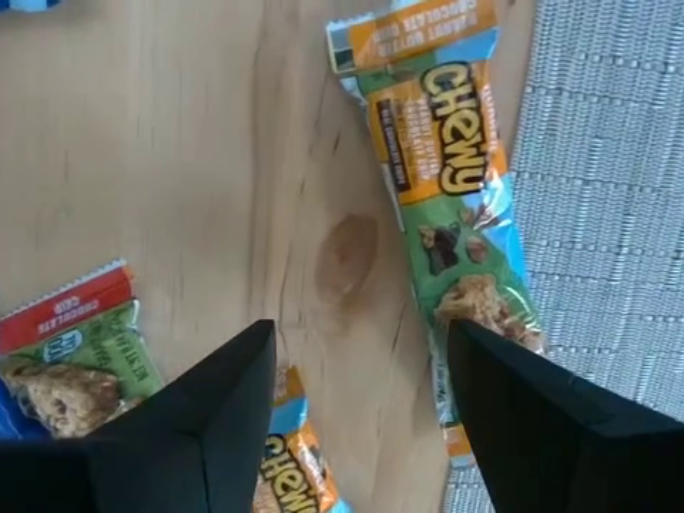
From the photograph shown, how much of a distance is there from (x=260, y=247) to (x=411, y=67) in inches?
2.51

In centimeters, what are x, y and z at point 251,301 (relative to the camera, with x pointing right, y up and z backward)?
(-2.8, -1.4, -13.9)

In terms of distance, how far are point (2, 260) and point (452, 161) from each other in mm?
128

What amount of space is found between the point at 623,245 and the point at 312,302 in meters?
0.101

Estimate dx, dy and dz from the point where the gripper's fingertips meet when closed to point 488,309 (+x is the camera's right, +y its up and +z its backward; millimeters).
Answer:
(36, 4, -24)

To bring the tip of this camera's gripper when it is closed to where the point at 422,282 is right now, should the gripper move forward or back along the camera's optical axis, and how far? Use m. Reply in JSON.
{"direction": "forward", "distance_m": 0.020}

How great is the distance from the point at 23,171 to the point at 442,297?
120mm

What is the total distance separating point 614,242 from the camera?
0.496ft

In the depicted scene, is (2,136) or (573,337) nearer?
(2,136)

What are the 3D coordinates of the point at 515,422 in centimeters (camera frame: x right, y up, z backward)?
(2.8, -2.7, -7.5)

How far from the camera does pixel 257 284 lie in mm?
138

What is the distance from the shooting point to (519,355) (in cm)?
8.4

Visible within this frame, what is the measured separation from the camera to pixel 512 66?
133mm

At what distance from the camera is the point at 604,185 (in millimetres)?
146

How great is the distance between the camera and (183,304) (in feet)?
0.447

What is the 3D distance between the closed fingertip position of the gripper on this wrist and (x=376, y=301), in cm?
3.6

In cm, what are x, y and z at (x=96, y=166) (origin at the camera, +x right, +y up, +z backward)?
(-6.8, 2.5, -12.4)

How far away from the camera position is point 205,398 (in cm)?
6.8

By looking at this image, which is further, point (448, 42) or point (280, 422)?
point (280, 422)

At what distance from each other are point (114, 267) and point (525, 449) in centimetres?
11.4

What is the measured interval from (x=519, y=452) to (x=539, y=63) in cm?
10.8

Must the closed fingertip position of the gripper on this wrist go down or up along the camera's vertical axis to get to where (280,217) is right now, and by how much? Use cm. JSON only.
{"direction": "up", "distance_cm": 3.0}

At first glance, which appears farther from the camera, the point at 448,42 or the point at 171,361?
the point at 171,361

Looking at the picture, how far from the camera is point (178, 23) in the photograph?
0.118 m

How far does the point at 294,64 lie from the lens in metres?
0.125
